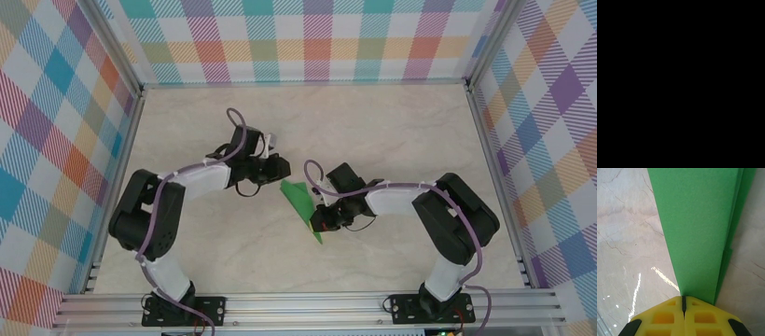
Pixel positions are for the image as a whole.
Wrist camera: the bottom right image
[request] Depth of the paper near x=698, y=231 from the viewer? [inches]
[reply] Roughly 3in.
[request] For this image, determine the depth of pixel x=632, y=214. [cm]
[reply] Roughly 11cm.
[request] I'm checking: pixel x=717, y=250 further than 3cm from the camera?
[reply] Yes.
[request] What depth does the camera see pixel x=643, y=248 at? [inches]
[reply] Roughly 5in.
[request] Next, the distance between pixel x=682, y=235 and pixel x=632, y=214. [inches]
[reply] Roughly 2in.
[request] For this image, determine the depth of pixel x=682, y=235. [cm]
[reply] Roughly 8cm.
